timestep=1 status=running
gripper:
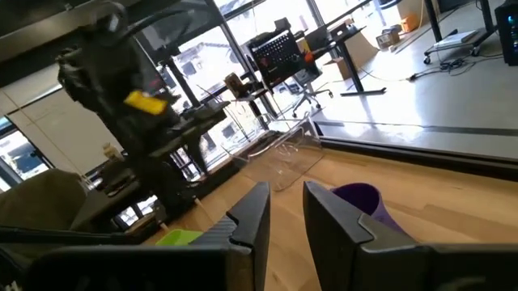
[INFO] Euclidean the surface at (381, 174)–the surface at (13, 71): 3.8 m
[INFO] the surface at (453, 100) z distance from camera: 2.1 m
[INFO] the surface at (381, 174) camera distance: 0.4 m
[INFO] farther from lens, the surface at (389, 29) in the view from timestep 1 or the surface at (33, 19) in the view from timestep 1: The surface at (389, 29) in the view from timestep 1
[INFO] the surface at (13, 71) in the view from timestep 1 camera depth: 2.8 m
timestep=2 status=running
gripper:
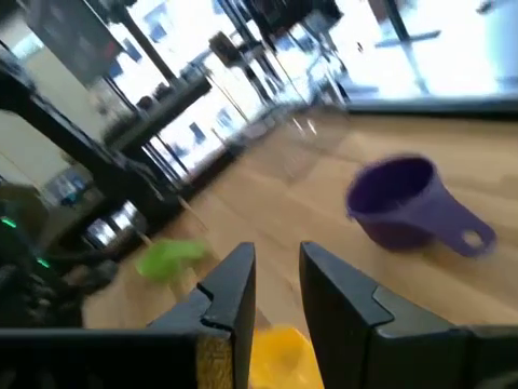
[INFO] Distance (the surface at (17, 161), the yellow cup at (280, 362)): 3.3 m
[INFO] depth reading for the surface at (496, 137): 0.4 m
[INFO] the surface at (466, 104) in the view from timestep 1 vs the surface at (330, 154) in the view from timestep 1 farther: The surface at (466, 104) in the view from timestep 1
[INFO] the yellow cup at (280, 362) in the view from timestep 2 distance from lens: 0.3 m
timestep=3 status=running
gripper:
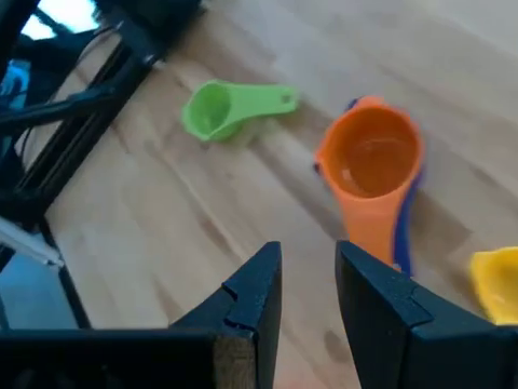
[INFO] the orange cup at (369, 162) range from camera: 0.3 m
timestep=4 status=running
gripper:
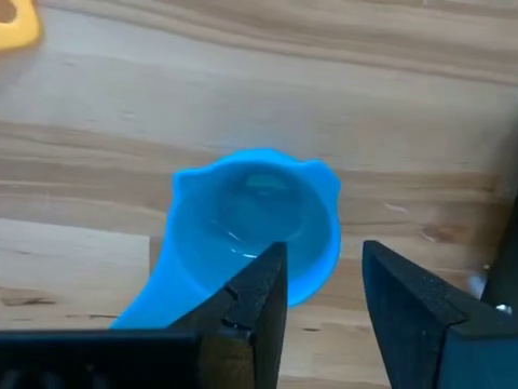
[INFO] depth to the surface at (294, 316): 0.2 m
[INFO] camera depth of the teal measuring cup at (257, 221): 0.2 m
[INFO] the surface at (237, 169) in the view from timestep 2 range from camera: 0.7 m
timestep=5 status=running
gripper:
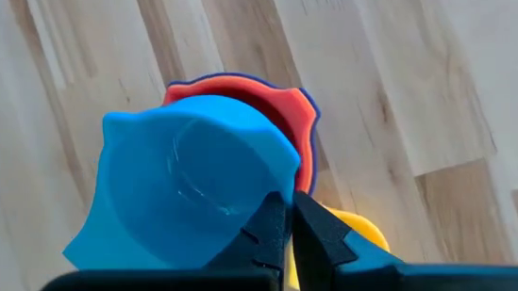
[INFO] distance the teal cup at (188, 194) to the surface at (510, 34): 0.2 m
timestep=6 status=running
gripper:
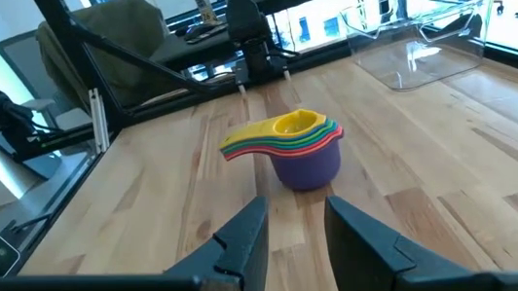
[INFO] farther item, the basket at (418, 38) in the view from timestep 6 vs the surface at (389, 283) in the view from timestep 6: The basket at (418, 38) in the view from timestep 6
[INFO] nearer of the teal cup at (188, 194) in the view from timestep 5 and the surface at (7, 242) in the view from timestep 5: The teal cup at (188, 194) in the view from timestep 5
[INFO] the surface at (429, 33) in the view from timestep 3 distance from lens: 0.3 m
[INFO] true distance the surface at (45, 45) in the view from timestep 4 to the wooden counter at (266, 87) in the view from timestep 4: 0.1 m
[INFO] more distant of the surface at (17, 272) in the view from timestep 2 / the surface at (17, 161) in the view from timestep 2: The surface at (17, 161) in the view from timestep 2
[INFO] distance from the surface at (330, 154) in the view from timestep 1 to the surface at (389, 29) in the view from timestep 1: 4.0 m
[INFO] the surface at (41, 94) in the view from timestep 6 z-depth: 2.0 m
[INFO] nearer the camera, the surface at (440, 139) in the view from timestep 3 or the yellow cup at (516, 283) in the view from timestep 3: The yellow cup at (516, 283) in the view from timestep 3
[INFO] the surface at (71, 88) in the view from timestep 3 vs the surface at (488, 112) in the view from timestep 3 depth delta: 0.3 m
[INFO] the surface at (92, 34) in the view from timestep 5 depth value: 0.2 m
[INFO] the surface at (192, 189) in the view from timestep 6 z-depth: 0.4 m
